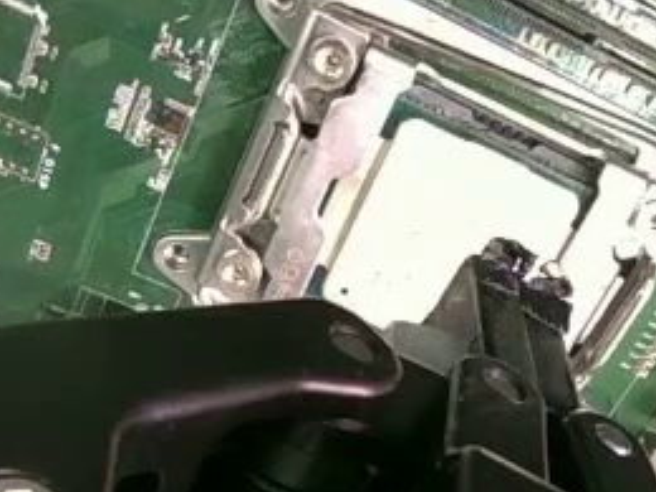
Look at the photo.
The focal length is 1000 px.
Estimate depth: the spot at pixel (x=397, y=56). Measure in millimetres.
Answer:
approximately 184 millimetres
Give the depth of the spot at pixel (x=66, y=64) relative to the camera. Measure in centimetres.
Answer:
approximately 19.5 centimetres
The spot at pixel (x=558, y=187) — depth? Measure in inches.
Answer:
approximately 7.4 inches
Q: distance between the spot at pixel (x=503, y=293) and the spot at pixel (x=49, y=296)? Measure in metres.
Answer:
approximately 0.105 metres
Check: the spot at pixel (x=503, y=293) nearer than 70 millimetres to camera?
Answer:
no
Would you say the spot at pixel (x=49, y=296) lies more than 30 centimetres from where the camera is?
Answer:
no
